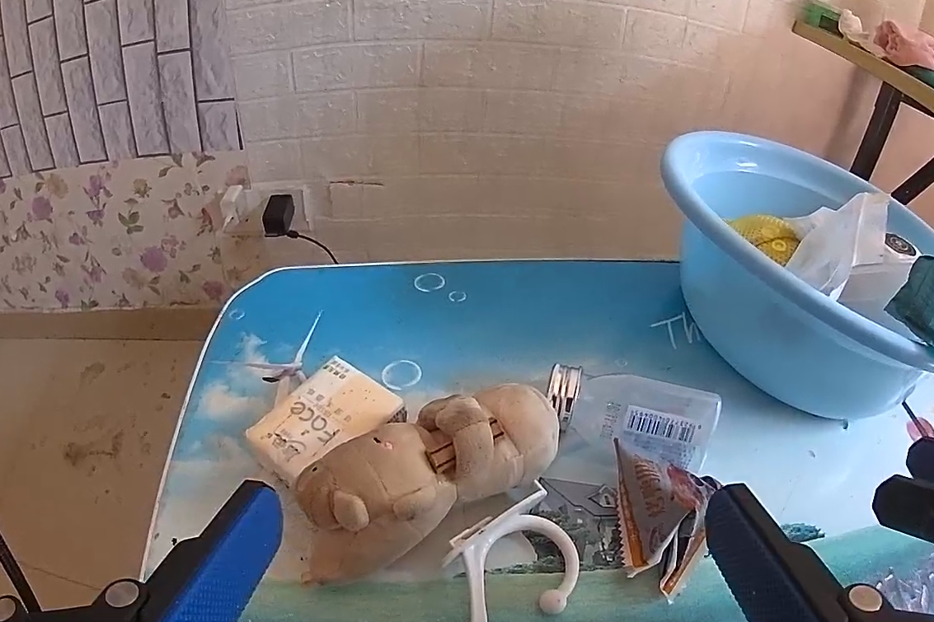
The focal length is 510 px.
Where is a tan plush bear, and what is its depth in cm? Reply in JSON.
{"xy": [386, 486], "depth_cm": 16.7}
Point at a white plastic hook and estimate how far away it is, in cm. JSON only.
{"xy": [472, 545], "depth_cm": 18.4}
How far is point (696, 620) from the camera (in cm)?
17.5
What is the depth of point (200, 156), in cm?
71.5
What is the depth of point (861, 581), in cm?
18.2
